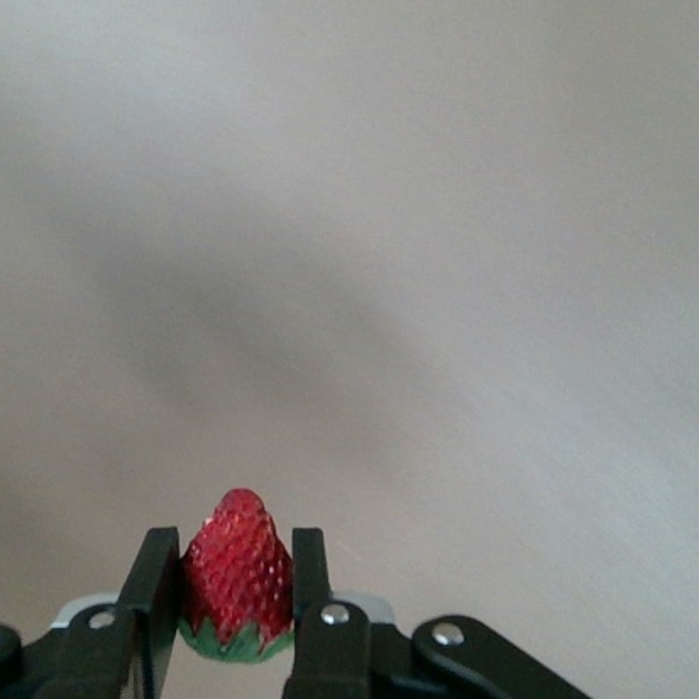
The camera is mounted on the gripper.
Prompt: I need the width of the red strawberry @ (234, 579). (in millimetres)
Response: 24 millimetres.

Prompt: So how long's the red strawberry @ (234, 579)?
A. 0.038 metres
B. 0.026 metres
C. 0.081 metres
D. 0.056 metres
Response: A

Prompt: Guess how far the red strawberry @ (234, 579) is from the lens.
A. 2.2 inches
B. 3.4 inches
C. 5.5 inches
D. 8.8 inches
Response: C

